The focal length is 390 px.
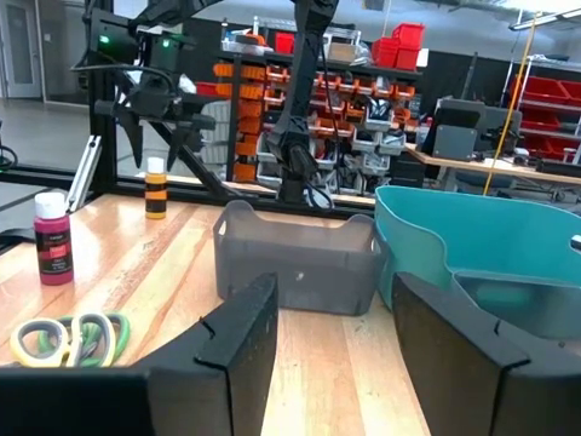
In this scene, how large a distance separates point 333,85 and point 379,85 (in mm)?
260

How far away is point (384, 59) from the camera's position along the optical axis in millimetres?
2182

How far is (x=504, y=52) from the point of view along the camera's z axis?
15.398 feet

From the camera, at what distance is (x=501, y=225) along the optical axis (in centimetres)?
59.8

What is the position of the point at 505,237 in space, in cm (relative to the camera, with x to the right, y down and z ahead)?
(33.7, 3.1, 60.2)

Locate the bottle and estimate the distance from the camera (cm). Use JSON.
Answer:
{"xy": [155, 187], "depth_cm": 65.7}

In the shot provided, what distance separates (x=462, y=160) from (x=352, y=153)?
64.0 centimetres

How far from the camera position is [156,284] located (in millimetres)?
461

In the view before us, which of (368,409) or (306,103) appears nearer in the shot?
(368,409)

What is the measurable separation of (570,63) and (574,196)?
1582mm

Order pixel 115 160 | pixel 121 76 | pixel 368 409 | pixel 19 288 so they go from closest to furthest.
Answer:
1. pixel 368 409
2. pixel 19 288
3. pixel 121 76
4. pixel 115 160

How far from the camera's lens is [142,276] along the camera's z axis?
1.550 ft

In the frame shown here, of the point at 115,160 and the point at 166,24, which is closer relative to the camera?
the point at 166,24

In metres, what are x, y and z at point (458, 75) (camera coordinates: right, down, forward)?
(2.055, -1.742, 4.717)

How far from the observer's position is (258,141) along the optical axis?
246.4cm

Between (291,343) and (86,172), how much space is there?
0.506 metres

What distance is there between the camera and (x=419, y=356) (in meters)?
0.086

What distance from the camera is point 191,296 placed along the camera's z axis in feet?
1.458
